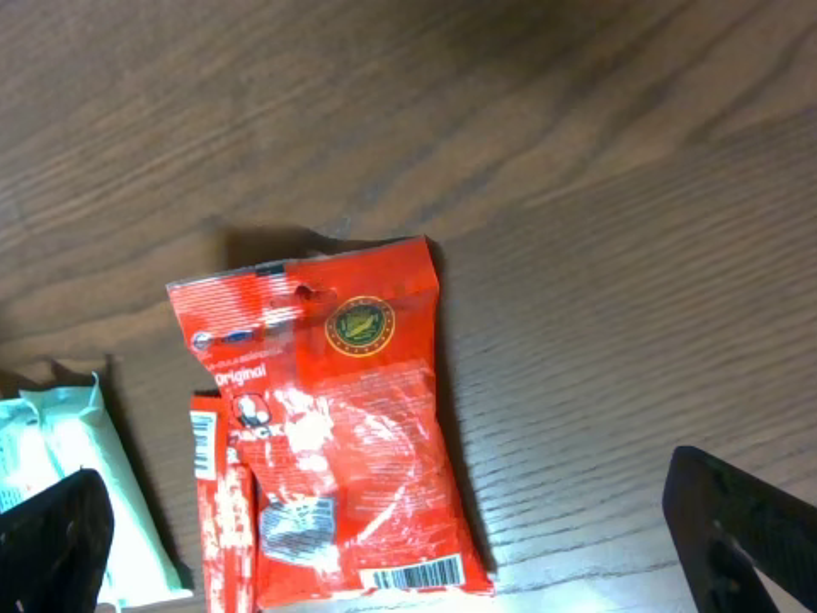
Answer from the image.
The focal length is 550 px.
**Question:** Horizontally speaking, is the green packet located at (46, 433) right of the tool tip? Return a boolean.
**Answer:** false

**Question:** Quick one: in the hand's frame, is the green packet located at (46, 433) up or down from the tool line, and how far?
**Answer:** down 10.1 centimeters

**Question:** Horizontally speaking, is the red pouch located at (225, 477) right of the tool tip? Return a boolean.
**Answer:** false

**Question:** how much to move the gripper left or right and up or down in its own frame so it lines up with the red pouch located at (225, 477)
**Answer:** left 7.3 centimeters, then down 11.8 centimeters

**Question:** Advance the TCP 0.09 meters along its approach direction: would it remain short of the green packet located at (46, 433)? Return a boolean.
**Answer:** true

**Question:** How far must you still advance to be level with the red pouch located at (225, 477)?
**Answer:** 13.8 centimeters

